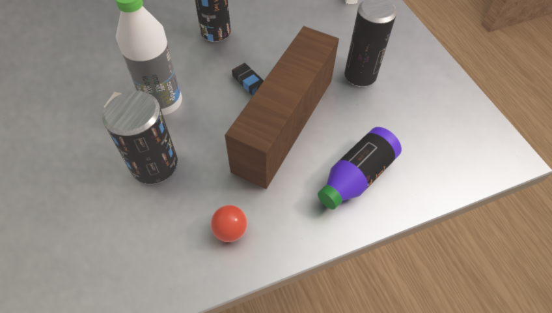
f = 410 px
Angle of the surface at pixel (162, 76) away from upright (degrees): 0
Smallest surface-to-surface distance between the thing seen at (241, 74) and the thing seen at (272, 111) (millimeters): 31
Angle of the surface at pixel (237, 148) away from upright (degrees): 0
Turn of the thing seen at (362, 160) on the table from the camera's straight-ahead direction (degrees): 43
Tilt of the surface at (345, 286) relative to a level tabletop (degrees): 0
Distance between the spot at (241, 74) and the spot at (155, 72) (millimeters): 147
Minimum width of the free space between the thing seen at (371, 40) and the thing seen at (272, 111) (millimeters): 23
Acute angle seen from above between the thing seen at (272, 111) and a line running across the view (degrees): 63
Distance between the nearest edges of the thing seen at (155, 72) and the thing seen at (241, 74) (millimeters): 88
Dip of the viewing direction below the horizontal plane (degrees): 57
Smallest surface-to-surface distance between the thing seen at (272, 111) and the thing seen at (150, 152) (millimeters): 75
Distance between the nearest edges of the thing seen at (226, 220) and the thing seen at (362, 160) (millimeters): 96
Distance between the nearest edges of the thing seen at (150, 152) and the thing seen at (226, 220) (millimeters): 93
